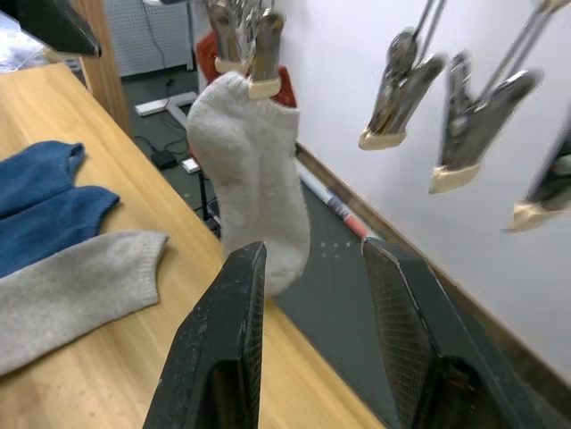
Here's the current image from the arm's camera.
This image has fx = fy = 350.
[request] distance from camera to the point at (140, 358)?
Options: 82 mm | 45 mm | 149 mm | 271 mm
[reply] 271 mm
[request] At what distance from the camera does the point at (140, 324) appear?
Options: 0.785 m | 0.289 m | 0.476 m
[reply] 0.289 m
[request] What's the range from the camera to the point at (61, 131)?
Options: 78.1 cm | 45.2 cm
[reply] 45.2 cm
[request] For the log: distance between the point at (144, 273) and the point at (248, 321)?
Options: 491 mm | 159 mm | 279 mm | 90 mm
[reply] 279 mm
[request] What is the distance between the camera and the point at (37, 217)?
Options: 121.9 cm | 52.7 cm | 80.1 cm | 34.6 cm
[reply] 34.6 cm
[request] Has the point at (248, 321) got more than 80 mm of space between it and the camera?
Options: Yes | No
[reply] No
